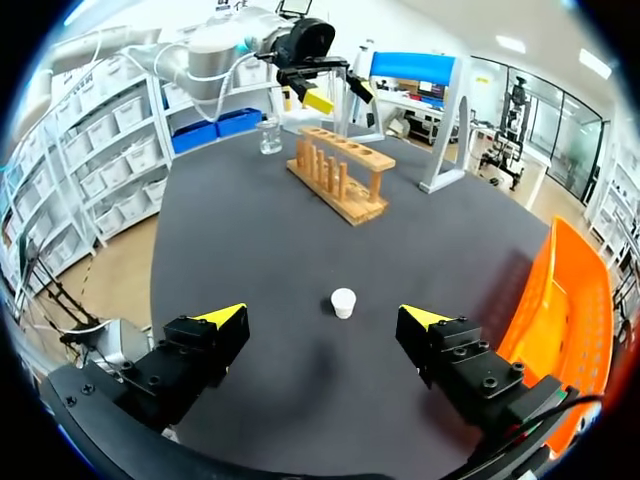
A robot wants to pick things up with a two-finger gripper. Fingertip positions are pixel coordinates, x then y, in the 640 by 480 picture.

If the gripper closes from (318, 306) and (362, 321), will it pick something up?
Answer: Yes

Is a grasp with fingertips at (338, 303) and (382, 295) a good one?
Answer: No

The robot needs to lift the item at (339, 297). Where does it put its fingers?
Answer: [[321, 309], [363, 307]]

